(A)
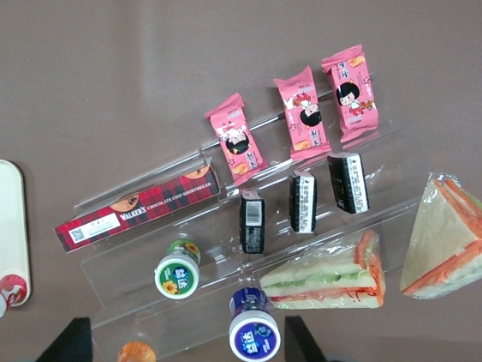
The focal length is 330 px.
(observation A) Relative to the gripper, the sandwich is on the right.
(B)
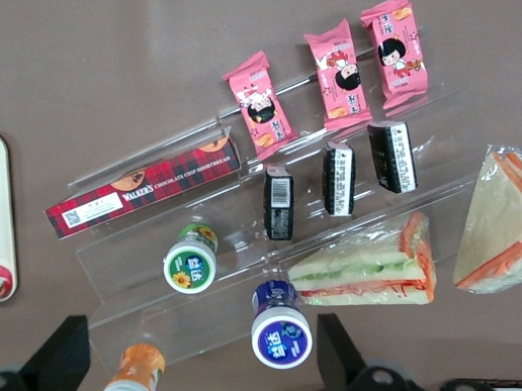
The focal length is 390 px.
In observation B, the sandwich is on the right.
